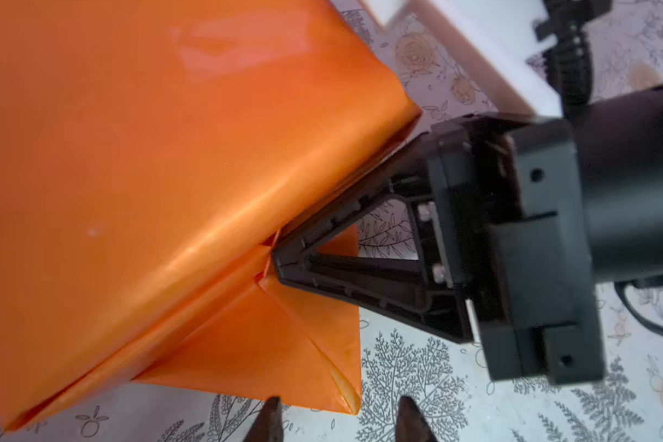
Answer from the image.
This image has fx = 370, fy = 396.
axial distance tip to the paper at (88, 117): 3.8cm
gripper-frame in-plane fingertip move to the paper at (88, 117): left: 6.7cm, up: 6.3cm
